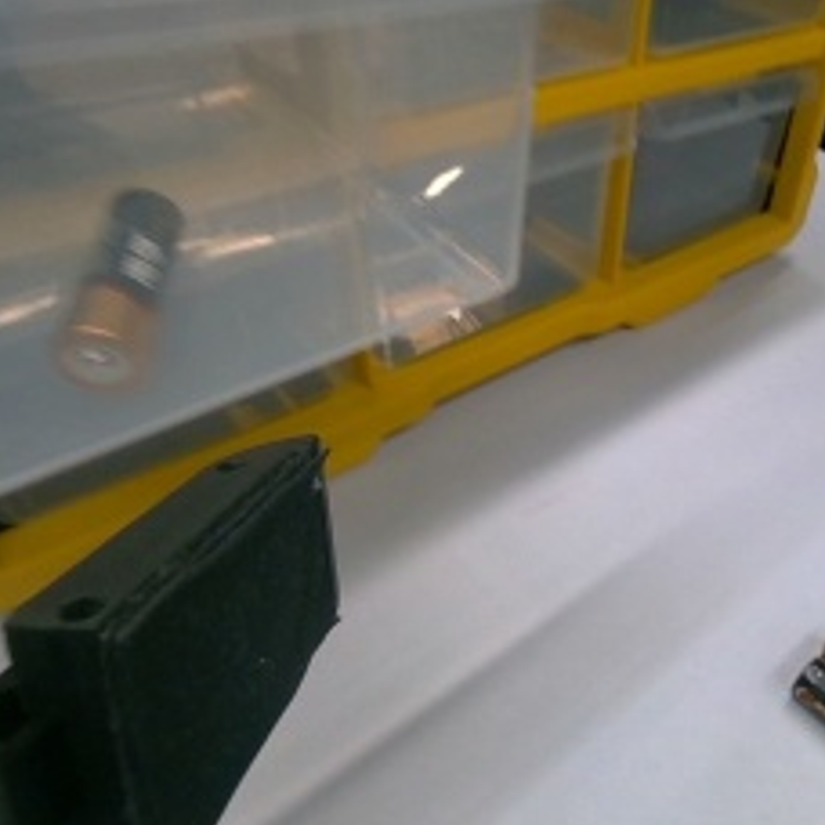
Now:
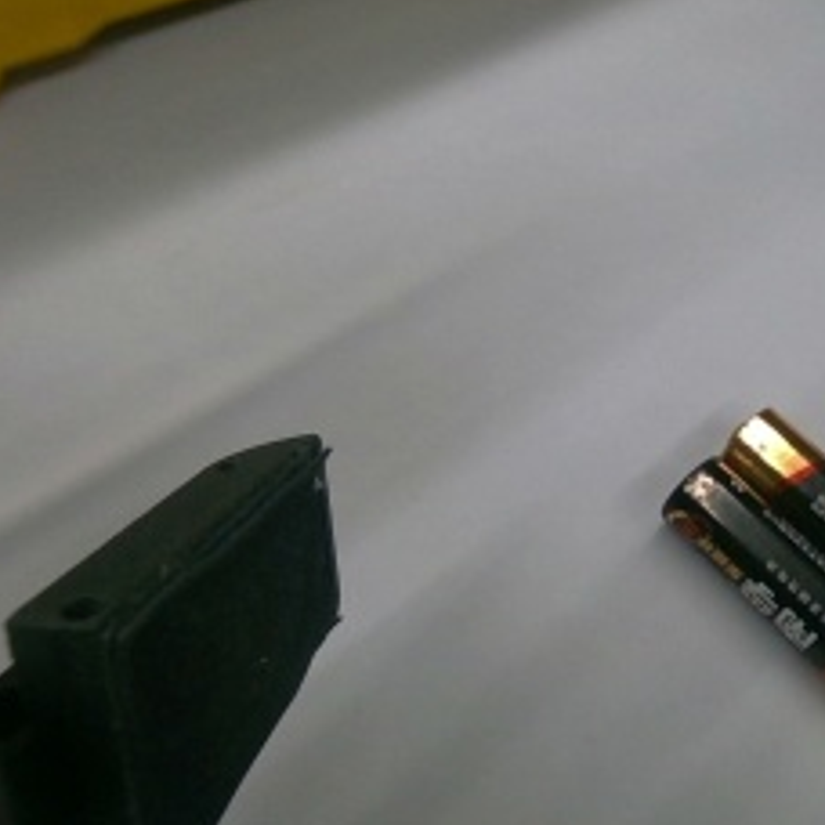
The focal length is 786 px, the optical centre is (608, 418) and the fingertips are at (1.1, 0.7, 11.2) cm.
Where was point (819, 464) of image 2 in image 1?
out of view
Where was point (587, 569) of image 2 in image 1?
[752, 722]
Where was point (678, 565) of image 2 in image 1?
[802, 718]
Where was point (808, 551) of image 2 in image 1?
out of view
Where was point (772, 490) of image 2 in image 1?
out of view
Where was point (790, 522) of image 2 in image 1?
out of view
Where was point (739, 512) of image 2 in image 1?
out of view
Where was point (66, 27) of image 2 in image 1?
[422, 407]
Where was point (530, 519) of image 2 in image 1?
[711, 695]
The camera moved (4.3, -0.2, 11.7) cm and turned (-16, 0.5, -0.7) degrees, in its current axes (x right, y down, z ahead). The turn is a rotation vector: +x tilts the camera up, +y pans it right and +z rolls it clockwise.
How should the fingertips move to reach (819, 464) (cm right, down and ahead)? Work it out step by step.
In image 1: out of view, so can't triangulate
Depth ≈ 13.8 cm
Right of the camera = (x − centre x) × depth / focal length = (819 − 608) × 13.8 / 786 = 3.7 cm
Down from the camera = (y − centre y) × depth / focal length = (464 − 418) × 13.8 / 786 = 0.8 cm
From the fingertips = (right, down, depth) − fingertips = (3.7, 0.8, 13.8) − (1.1, 0.7, 11.2) = (2.6, 0.1, 2.6) cm
Is that point where the fingertips would close? no
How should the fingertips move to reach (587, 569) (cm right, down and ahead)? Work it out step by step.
In image 1: (752, 722)
Lens distortion: small
Without the rotation = (752, 722) rotated by (16, -0.5, 0.7) degrees = (734, 490)
Disparity in x = 734 − 587 = 147 px
Pixels from centre = 734 − 608 = 126 px
Depth = (focal length × move right − pixels from centre × move ahead) / disparity = (786 × 4.3 − 126 × 11.7) / 147 = (3379.8 − 1474.2) / 147 = 1905.6 / 147 = 13.0 cm
Right of the camera = (x − centre x) × depth / focal length = (587 − 608) × 13.0 / 786 = -0.3 cm
Down from the camera = (y − centre y) × depth / focal length = (569 − 418) × 13.0 / 786 = 2.5 cm
From the fingertips = (right, down, depth) − fingertips = (-0.3, 2.5, 13.0) − (1.1, 0.7, 11.2) = (-1.4, 1.8, 1.8) cm
Is that point where the fingertips would close? no
